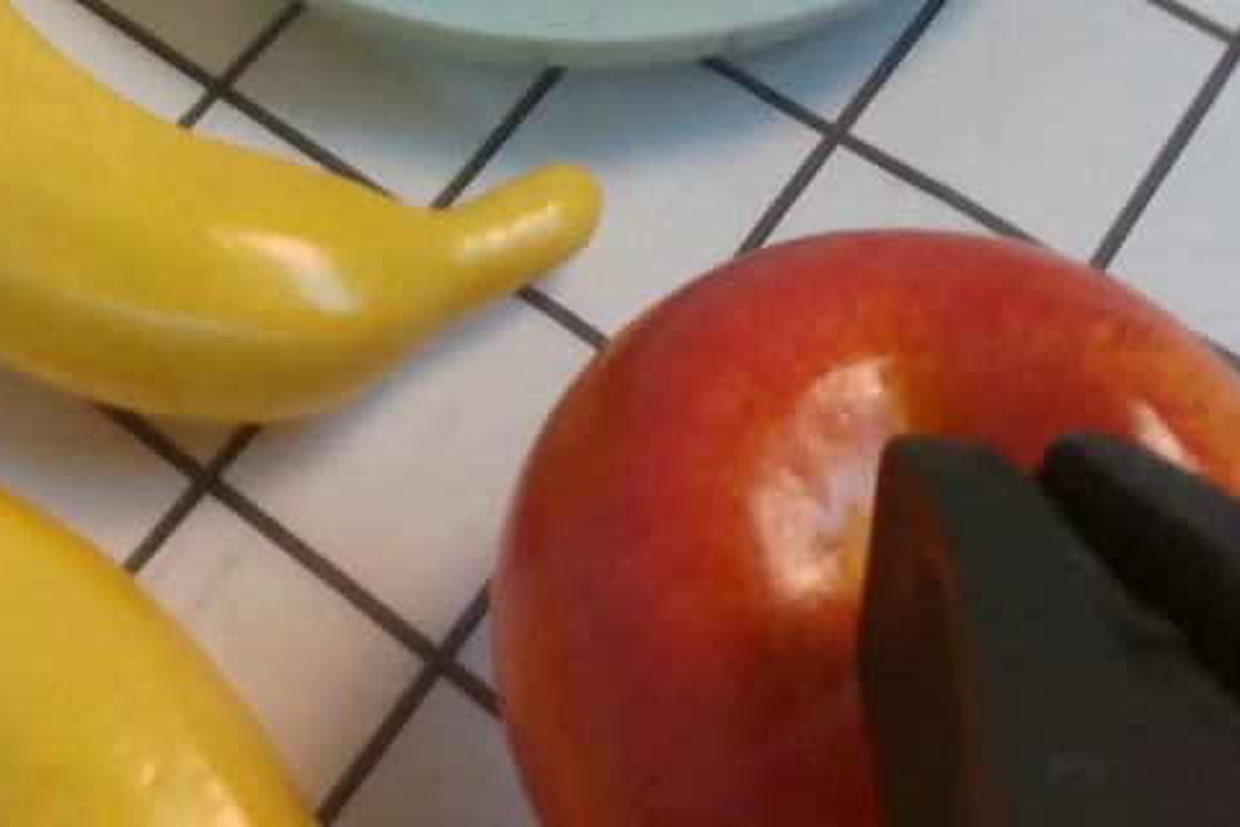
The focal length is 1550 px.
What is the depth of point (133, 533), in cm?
20.2
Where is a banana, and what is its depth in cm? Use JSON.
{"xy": [161, 270], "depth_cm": 18.3}
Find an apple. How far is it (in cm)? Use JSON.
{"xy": [678, 580], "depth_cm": 12.7}
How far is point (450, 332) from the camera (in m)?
0.212
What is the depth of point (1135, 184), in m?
0.218
